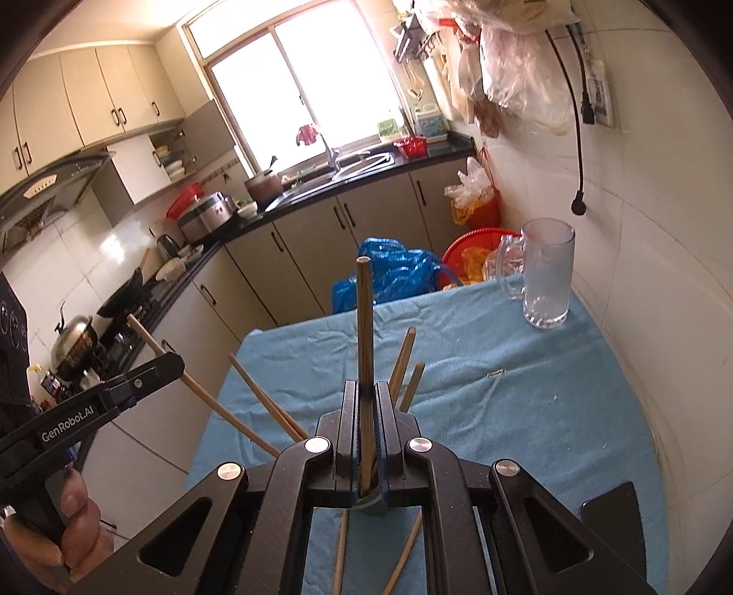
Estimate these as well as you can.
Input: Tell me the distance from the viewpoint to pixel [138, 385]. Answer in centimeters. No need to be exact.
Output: Estimated at 12 cm.
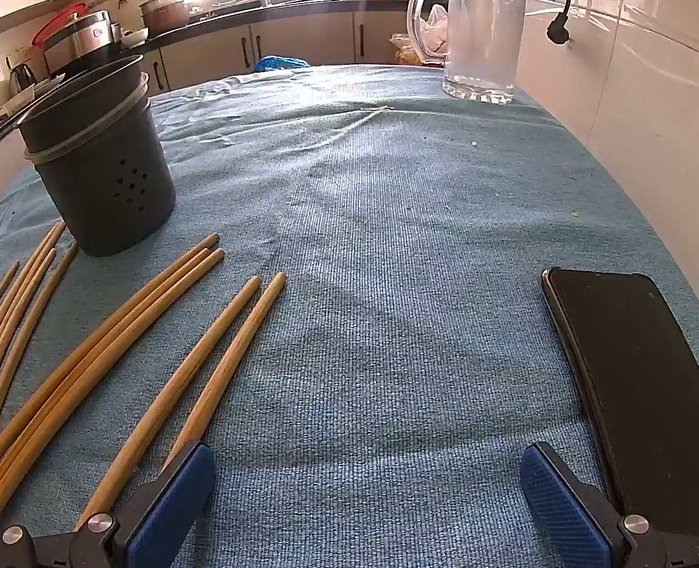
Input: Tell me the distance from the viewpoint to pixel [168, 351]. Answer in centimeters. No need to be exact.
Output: Estimated at 14 cm.
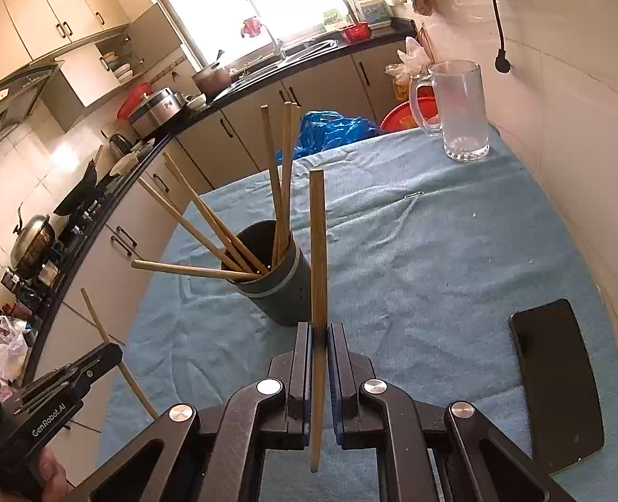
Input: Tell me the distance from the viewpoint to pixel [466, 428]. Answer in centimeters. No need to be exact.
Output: Estimated at 5 cm.
